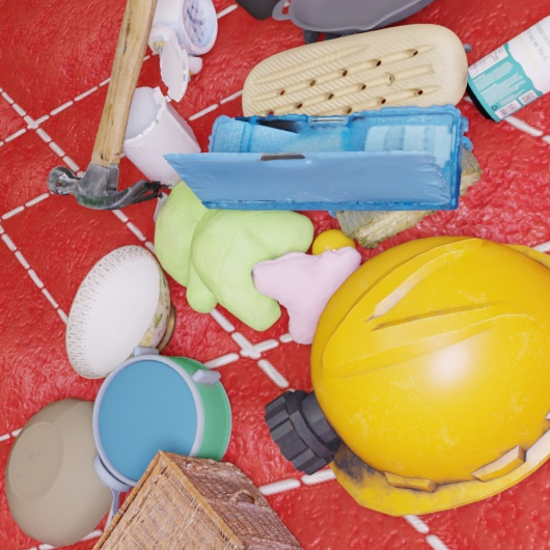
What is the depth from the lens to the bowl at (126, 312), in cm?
99.3
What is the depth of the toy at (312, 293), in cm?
84.6
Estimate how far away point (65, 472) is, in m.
0.966
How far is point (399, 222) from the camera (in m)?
0.827
